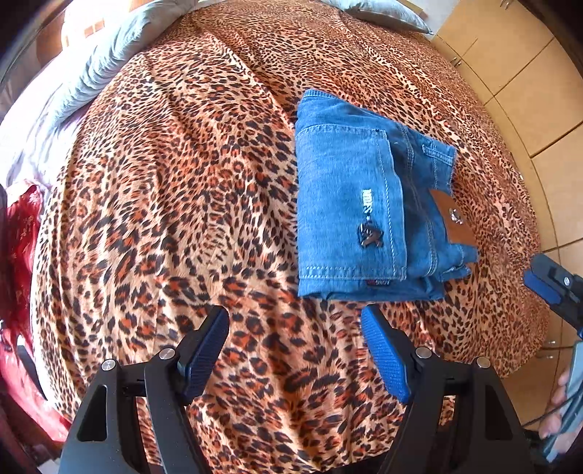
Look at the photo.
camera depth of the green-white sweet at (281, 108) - Not visible.
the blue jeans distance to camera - 17.8 cm.
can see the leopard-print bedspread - Y.
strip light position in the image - No strip light visible.
